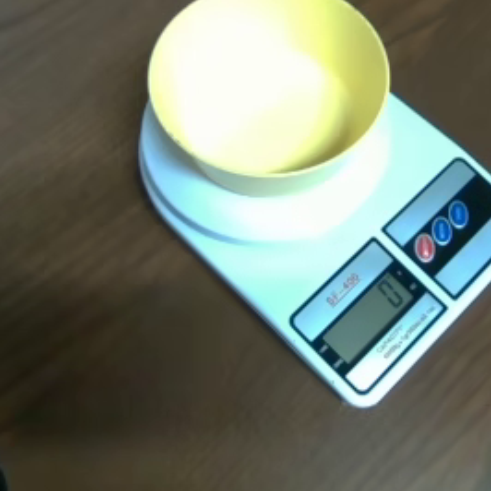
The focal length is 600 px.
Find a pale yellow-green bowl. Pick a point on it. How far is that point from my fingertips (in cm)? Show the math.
Where the fingertips would meet: pixel (279, 474), depth ≈ 9.5 cm
Pale yellow-green bowl: pixel (270, 74), depth ≈ 33.3 cm
Forward = object depth - fingertip depth = 33.3 - 9.5 = 23.8 cm
Right of the fingertips ≈ -0.8 cm
Down from the fingertips ≈ -13.8 cm
Straight-line distance = √(forward² + right² + down²) = √(23.8² + (-0.8)² + (-13.8)²) = 27.5 cm
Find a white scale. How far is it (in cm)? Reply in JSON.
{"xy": [360, 259], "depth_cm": 32.3}
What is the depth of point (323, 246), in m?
0.324
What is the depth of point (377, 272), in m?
0.322
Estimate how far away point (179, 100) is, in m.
0.316
